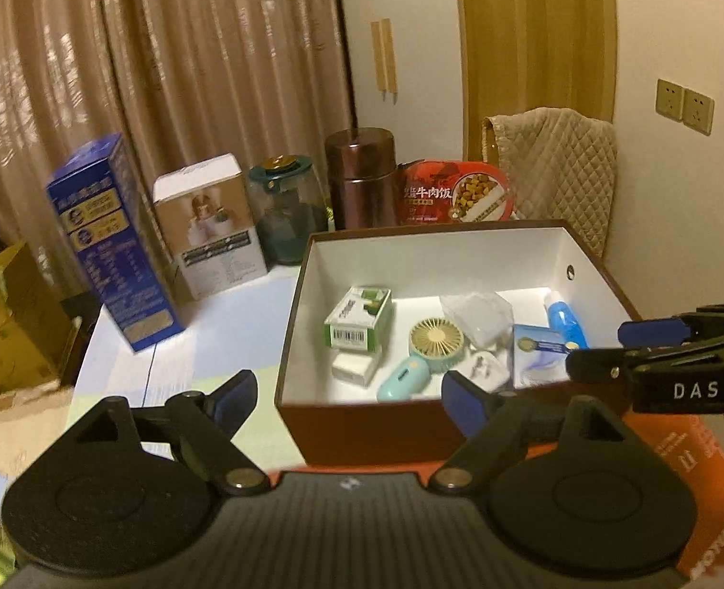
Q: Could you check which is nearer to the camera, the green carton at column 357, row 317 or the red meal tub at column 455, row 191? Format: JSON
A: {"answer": "green carton"}
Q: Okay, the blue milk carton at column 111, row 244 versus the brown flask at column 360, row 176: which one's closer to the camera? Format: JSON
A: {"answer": "blue milk carton"}
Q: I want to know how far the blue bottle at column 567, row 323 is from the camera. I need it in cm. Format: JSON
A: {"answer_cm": 39.6}
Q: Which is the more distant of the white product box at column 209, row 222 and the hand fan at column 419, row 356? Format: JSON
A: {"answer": "white product box"}
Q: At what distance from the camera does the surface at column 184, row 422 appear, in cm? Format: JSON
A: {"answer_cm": 7.8}
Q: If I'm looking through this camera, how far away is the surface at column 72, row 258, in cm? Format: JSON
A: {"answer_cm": 125.8}
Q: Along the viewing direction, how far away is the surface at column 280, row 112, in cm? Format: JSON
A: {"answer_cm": 120.7}
